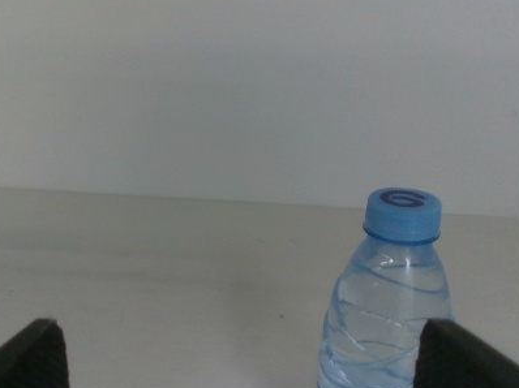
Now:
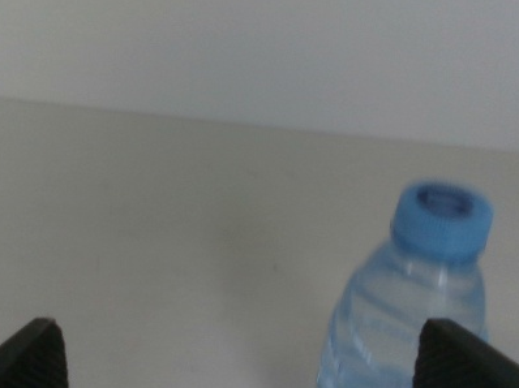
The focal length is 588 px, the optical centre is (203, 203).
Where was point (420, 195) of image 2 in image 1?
[383, 195]
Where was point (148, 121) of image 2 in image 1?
[158, 203]
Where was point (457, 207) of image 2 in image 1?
[412, 200]
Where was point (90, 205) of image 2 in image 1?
[109, 271]
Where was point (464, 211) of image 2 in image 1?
[418, 202]
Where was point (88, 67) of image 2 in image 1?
[104, 157]
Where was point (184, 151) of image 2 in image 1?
[193, 226]
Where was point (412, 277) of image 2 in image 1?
[384, 261]
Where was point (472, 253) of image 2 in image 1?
[430, 238]
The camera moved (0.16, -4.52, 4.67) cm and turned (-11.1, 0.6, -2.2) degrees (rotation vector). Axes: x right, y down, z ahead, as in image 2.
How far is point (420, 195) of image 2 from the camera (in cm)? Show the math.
In image 1: (383, 195)
Lens distortion: small
Corrected for the turn = (383, 195) rotated by (11.1, -0.6, 2.2) degrees = (382, 87)
Disparity in y = 87 − 195 = -108 px
Pixels from centre = 87 − 203 = -116 px
Depth = (focal length × move down − pixels from centre × move ahead) / disparity = (588 × (-4.52) − (-116) × 4.67) / (-108) = (-2657.76 − (-541.72)) / (-108) = -2116.04 / (-108) = 19.6 cm
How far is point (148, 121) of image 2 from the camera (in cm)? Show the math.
In image 1: (158, 203)
Lens distortion: small
Corrected for the turn = (158, 203) rotated by (11.1, -0.6, 2.2) degrees = (153, 86)
Disparity in y = 86 − 121 = -35 px
Pixels from centre = 86 − 203 = -117 px
Depth = (focal length × move down − pixels from centre × move ahead) / disparity = (588 × (-4.52) − (-117) × 4.67) / (-35) = (-2657.76 − (-546.39)) / (-35) = -2111.37 / (-35) = 60.3 cm
